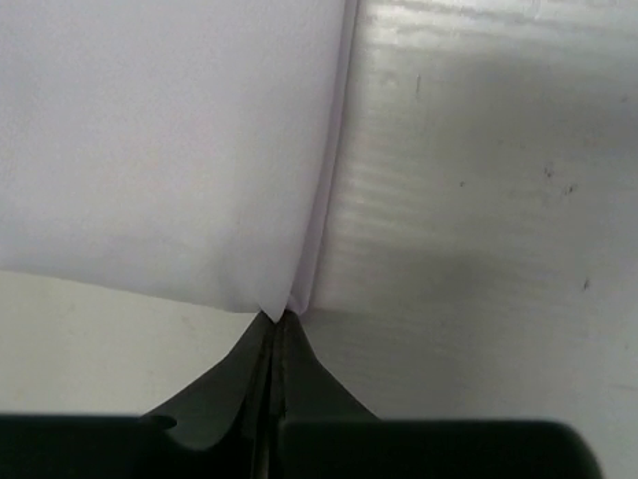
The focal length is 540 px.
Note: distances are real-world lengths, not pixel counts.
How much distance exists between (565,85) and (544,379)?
2.81 inches

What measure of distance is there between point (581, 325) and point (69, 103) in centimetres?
14.4

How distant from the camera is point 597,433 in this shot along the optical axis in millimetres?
138

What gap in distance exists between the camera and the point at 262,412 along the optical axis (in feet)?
0.257

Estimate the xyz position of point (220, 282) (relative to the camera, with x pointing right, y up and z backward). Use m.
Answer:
(-0.028, -0.012, -0.151)

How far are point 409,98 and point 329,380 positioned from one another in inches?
2.67

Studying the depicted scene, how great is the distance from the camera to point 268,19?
0.410 feet

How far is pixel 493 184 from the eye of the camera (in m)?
0.126

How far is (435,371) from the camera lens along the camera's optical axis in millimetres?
144

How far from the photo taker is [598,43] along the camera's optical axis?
0.113m

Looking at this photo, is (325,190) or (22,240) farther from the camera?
(22,240)

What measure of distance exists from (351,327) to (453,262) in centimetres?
3.3

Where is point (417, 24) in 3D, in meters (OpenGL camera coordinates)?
(0.021, 0.047, -0.120)

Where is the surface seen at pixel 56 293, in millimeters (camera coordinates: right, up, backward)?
(-84, -17, -168)

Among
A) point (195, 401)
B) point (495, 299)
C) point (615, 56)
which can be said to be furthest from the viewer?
point (495, 299)

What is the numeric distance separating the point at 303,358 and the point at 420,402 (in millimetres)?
58

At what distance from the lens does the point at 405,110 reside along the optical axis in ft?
0.413

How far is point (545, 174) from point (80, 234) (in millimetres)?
125

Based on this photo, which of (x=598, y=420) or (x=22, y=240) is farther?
(x=22, y=240)

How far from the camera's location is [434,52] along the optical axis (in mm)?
121

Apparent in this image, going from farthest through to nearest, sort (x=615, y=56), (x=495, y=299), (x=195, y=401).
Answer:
(x=495, y=299), (x=615, y=56), (x=195, y=401)

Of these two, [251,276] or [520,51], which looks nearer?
[520,51]

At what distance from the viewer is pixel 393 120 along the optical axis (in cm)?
12.7
